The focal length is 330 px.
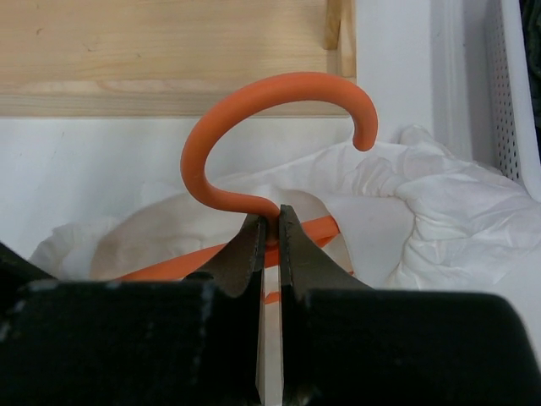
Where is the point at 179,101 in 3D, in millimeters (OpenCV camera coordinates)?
(-91, -89, 323)

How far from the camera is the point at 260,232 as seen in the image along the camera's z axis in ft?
0.392

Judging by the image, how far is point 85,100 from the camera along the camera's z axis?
0.329 metres

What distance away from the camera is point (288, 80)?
93 millimetres

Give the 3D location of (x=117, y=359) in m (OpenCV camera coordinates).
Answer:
(-0.017, 0.018, 0.036)

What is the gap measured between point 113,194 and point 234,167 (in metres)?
0.121

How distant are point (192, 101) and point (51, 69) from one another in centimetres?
18.4

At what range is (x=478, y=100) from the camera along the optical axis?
325mm

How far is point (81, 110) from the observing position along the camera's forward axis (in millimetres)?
345

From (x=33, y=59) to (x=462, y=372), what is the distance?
48.4 cm

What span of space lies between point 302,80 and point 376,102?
0.270 m

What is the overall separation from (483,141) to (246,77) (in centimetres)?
23.6

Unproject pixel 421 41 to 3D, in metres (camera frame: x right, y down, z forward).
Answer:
(0.156, -0.163, 0.364)

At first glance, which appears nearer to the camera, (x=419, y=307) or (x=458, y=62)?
(x=419, y=307)

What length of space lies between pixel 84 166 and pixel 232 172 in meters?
0.154

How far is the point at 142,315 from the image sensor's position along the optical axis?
1.42 inches

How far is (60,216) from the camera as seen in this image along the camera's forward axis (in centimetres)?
32.7

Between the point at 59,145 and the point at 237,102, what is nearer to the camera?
the point at 237,102

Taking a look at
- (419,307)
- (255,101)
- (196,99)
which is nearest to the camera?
(419,307)

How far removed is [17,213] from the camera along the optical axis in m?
0.331

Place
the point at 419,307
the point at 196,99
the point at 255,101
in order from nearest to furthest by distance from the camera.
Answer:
1. the point at 419,307
2. the point at 255,101
3. the point at 196,99

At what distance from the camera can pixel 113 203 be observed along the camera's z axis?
326mm
